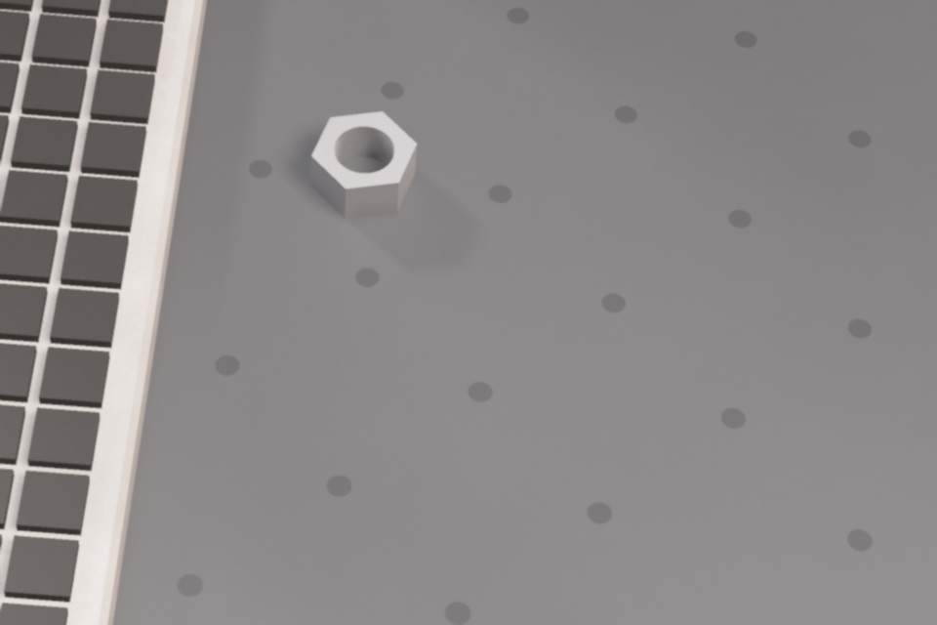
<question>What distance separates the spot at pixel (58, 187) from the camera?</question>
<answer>28.5 inches</answer>
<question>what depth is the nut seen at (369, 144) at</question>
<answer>29.7 inches</answer>
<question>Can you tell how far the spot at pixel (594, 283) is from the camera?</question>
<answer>29.1 inches</answer>
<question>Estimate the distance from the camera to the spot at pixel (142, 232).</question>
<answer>28.4 inches</answer>
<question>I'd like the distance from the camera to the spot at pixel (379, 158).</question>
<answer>29.8 inches</answer>
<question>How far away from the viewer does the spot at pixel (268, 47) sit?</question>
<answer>30.8 inches</answer>
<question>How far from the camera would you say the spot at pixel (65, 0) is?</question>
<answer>30.1 inches</answer>
